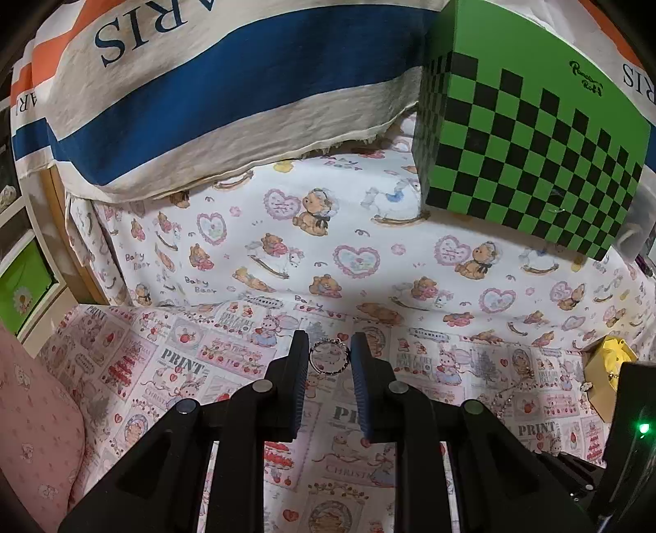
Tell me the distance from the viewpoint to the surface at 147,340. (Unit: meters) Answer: 0.214 m.
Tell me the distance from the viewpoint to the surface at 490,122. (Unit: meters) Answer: 0.092 m.
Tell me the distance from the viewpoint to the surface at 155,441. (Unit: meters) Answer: 0.048 m.
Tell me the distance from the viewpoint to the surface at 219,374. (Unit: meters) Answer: 0.194 m.
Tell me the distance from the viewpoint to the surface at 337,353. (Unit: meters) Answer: 0.217 m.
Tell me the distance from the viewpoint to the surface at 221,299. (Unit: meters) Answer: 0.274 m.
